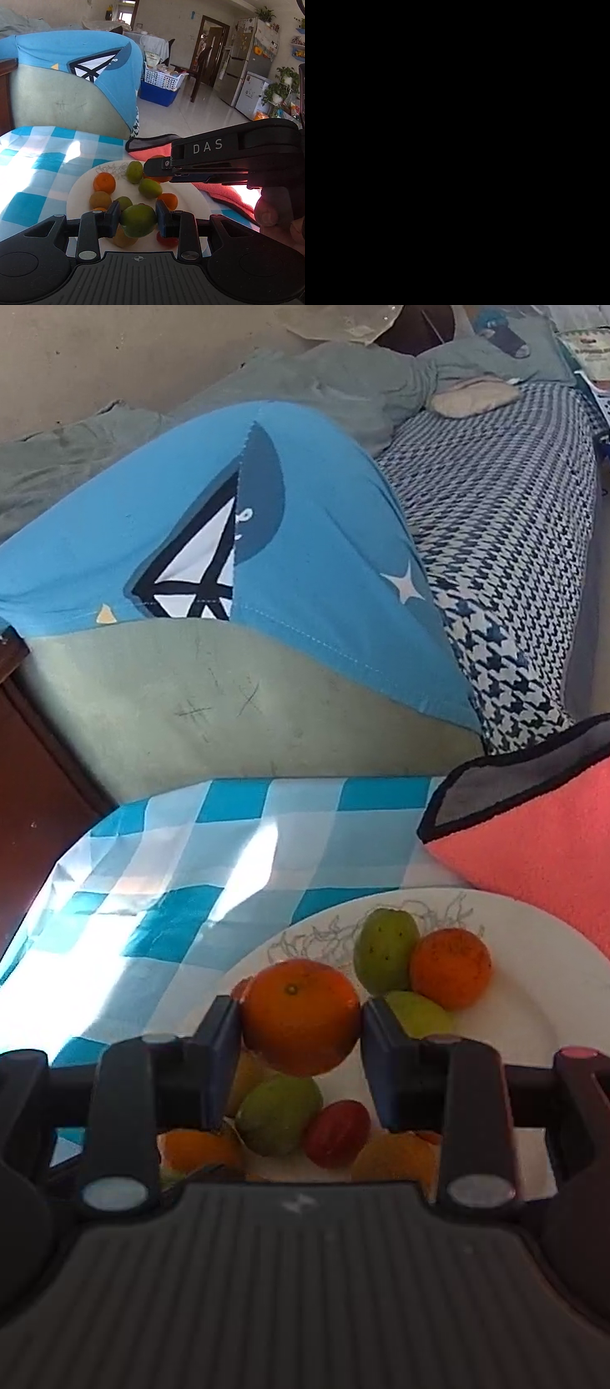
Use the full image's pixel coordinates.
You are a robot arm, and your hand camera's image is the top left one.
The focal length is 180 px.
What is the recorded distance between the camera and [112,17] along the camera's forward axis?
2.219 metres

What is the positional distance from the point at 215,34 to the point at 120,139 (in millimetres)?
4981

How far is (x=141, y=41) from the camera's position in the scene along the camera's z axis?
6.544 ft

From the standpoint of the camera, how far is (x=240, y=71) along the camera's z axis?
2489 mm

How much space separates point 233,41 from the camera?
8.995 ft

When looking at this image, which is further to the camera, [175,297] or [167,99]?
[167,99]

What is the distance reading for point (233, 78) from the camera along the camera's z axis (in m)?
2.715

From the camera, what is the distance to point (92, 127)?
1.255 ft

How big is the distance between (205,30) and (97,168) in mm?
5045

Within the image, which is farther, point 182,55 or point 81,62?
point 182,55

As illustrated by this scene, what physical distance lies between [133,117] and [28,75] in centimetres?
27.2

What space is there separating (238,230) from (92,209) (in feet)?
0.584

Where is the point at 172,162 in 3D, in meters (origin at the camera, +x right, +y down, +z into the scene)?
(0.013, 0.006, 0.114)

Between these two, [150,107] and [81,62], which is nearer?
[81,62]

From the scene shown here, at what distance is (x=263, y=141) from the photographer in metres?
0.073

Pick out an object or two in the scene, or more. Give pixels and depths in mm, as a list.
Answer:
- green fruit [137,222]: 124 mm

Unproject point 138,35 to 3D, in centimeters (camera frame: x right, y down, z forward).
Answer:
(-15.1, -156.8, 195.1)

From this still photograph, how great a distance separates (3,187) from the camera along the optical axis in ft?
0.649
